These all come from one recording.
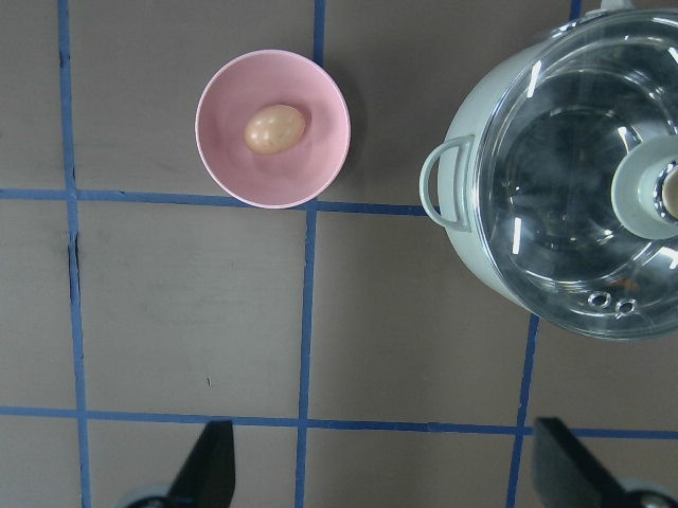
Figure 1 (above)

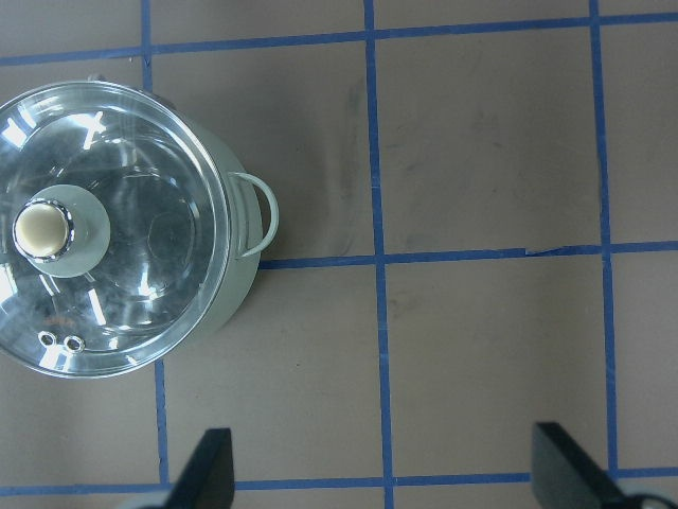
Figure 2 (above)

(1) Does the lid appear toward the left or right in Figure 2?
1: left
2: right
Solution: 1
